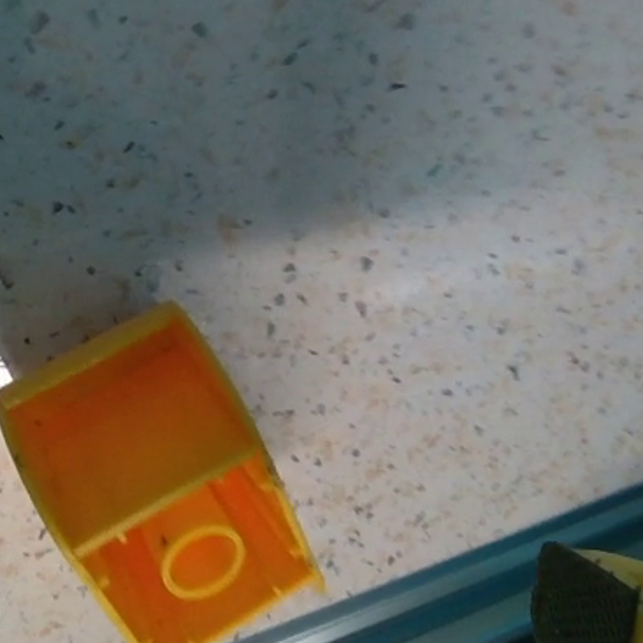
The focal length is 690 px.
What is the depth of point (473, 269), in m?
0.158
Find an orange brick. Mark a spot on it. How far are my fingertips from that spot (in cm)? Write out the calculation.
Where the fingertips would meet: at (263, 582), depth ~ 9.3 cm
Orange brick: at (158, 482), depth ~ 9.4 cm
Ahead = object depth - fingertip depth = 9.4 - 9.3 = 0.1 cm
Right of the fingertips ~ -1.4 cm
Down from the fingertips ~ -1.3 cm
Straight-line distance = sqrt(ahead**2 + right**2 + down**2) = sqrt(0.1**2 + (-1.4)**2 + (-1.3)**2) = 1.9 cm
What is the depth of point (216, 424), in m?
0.099
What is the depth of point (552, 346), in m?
0.180
